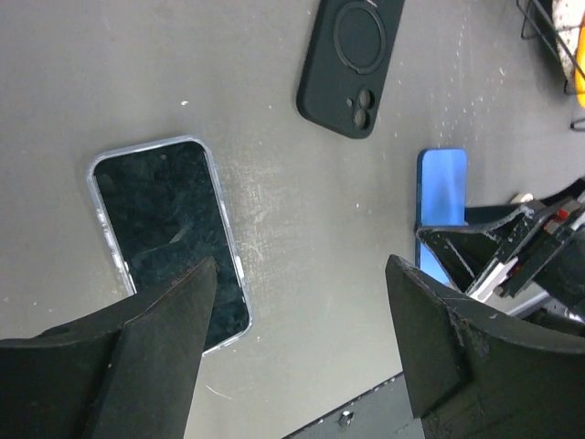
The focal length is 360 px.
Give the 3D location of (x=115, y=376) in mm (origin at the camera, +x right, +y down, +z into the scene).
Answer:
(-37, 32, 72)

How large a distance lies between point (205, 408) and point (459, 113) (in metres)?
0.37

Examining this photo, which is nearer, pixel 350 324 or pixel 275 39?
pixel 275 39

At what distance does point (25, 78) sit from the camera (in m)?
0.19

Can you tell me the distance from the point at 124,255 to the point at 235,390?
142 mm

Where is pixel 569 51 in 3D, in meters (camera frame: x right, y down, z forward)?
(0.307, -0.190, 0.400)

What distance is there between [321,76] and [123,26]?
0.451ft

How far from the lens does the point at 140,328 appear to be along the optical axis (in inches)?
3.22

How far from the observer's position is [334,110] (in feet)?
0.93

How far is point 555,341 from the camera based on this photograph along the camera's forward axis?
0.06m

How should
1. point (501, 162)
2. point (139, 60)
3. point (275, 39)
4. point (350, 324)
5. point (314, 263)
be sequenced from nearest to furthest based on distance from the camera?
1. point (139, 60)
2. point (275, 39)
3. point (314, 263)
4. point (350, 324)
5. point (501, 162)

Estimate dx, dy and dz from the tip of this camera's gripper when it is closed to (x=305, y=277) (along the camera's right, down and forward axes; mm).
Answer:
(6, 29, 154)

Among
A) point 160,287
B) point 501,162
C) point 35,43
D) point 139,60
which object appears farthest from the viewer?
point 501,162

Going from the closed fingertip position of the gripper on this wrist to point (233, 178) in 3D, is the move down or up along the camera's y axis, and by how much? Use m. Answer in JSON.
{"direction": "up", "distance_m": 0.049}

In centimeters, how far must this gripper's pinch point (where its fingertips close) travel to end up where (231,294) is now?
12.5

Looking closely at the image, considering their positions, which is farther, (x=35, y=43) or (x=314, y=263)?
(x=314, y=263)

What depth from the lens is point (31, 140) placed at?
19.5cm

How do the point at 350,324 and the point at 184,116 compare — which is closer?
the point at 184,116

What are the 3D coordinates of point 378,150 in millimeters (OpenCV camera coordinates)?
(75, -64, 328)

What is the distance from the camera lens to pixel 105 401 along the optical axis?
0.223ft

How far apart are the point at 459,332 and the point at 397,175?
0.914ft

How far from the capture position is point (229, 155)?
255mm

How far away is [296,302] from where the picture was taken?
301 millimetres

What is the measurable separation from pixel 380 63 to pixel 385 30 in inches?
1.07

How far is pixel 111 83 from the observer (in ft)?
0.69

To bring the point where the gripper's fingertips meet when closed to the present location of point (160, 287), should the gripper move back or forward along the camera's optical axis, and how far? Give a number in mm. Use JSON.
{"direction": "back", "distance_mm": 42}

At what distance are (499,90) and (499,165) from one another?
3.48 inches
